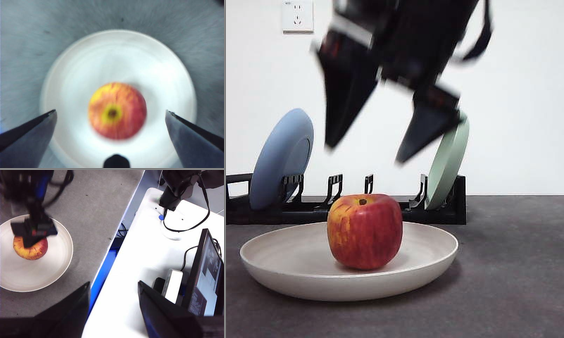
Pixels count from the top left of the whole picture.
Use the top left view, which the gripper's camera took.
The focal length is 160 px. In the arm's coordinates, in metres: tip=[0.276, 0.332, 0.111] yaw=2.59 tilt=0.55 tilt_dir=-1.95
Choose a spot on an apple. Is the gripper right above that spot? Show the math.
Apple: at (117, 110)
Going straight down, the gripper lands at: (117, 113)
Error right in the picture ≈ 0.000 m
Error up in the picture ≈ 0.004 m
Picture right, in the arm's axes = (cos(yaw), sin(yaw)) = (cos(2.59), sin(2.59)) = (-0.852, 0.524)
Picture up, in the arm's axes = (-sin(yaw), cos(yaw)) = (-0.524, -0.852)
Move = error right × picture right + error up × picture up = 0.000 × (-0.852, 0.524) + 0.004 × (-0.524, -0.852) = (-0.002, -0.003) m
Target = tip + move = (0.276, 0.332) + (-0.002, -0.003) = (0.274, 0.329) m
Length of the move = √((-0.002)² + (-0.003)²) = 0.004 m
Lined up (within 0.02 m)? 0.004 < 0.02, so yes
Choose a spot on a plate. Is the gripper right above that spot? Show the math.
Plate: at (150, 63)
Going straight down, the gripper lands at: (117, 113)
Error right in the picture ≈ 0.043 m
Error up in the picture ≈ 0.071 m
Picture right, in the arm's axes = (cos(yaw), sin(yaw)) = (cos(2.59), sin(2.59)) = (-0.852, 0.524)
Picture up, in the arm's axes = (-sin(yaw), cos(yaw)) = (-0.524, -0.852)
Move = error right × picture right + error up × picture up = 0.043 × (-0.852, 0.524) + 0.071 × (-0.524, -0.852) = (-0.074, -0.038) m
Target = tip + move = (0.276, 0.332) + (-0.074, -0.038) = (0.202, 0.294) m
Length of the move = √((-0.074)² + (-0.038)²) = 0.083 m
Lined up (within 0.02 m)? 0.083 ≥ 0.02, so no
